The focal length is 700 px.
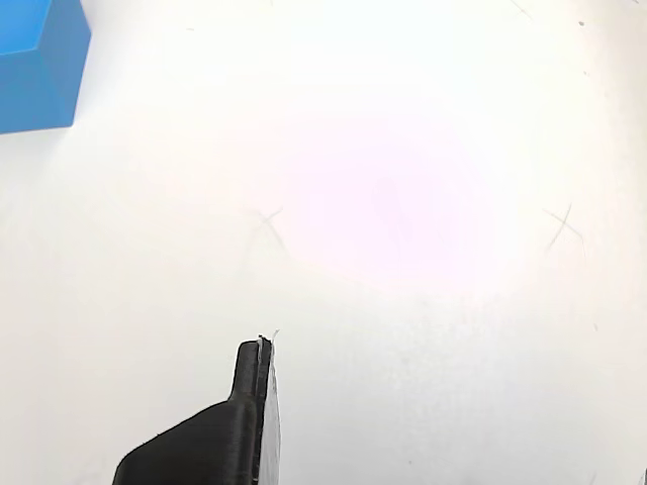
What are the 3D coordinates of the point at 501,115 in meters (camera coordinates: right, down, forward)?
(0.062, -0.051, 0.264)

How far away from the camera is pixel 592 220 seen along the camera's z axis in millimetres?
247

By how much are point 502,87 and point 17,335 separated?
0.209 meters

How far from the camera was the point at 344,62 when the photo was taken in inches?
10.67

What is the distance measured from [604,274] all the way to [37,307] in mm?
203

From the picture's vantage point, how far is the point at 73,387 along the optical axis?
0.212 metres

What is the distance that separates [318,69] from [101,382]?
14.6cm

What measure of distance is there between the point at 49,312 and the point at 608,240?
20.4cm

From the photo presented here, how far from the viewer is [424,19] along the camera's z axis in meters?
0.283

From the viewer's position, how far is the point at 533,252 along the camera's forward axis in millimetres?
240

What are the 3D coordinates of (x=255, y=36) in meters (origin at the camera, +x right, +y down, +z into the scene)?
(-0.036, -0.086, 0.275)

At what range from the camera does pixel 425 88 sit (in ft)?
0.876

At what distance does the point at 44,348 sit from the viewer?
0.710ft

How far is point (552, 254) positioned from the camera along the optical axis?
240 mm

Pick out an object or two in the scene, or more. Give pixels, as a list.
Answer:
- blue cube (35, 65)
